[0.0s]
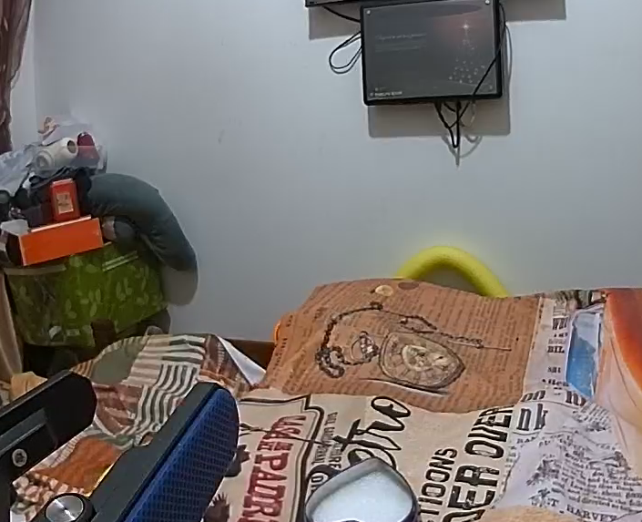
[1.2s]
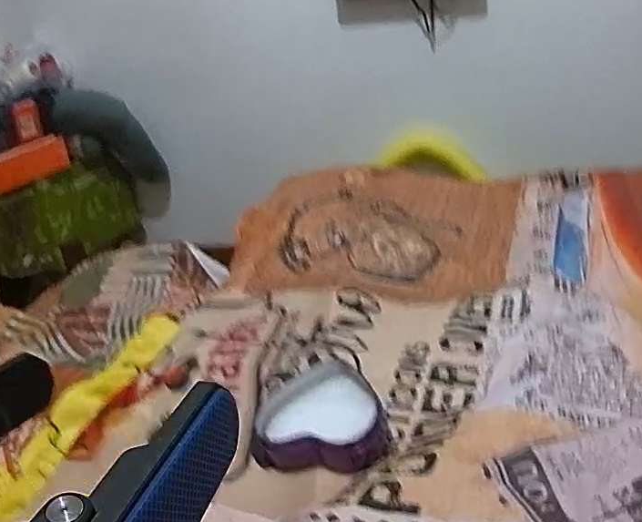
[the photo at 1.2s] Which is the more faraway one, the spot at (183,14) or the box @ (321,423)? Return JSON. {"estimate": "spot at (183,14)"}
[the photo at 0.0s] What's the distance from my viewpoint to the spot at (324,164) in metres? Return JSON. {"estimate_m": 1.72}
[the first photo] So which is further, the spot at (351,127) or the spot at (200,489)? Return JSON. {"estimate": "spot at (351,127)"}
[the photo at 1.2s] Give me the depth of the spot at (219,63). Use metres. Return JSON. {"estimate_m": 1.66}
